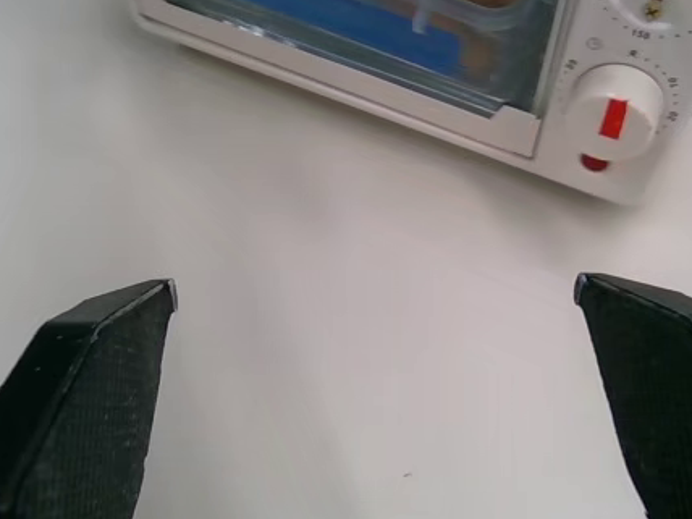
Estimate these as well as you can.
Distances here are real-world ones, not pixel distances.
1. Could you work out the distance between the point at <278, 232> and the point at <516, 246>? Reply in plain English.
11.8 centimetres or so.
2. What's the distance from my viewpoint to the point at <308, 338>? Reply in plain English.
The camera is 29.4 centimetres from the point at <308, 338>.
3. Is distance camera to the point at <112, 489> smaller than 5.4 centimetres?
no
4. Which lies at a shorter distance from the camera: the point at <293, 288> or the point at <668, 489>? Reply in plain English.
The closer one is the point at <668, 489>.
